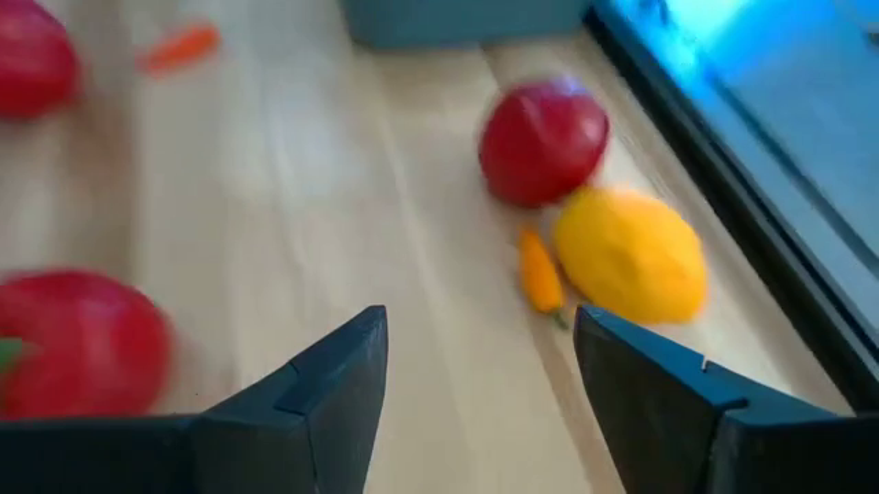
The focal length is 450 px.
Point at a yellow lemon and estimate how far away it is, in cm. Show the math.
Location: (626, 244)
Edges: (557, 221), (706, 288)
Size in pixels = √((706 - 557)² + (288 - 221)²) = 163 px
Physical size ≈ 7.2 cm
Distance from the camera = focal length · physical size / size in pixels = 450 · 7.2 / 163 = 19.9 cm
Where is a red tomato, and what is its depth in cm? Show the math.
Location: (547, 128)
Edges: (492, 191), (588, 95)
Size in pixels = √((588 - 492)² + (191 - 95)²) = 136 px
Physical size ≈ 6.9 cm
Distance from the camera = focal length · physical size / size in pixels = 450 · 6.9 / 136 = 22.8 cm
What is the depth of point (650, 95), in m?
0.31
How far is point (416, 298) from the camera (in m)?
0.22
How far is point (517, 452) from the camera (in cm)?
18.9
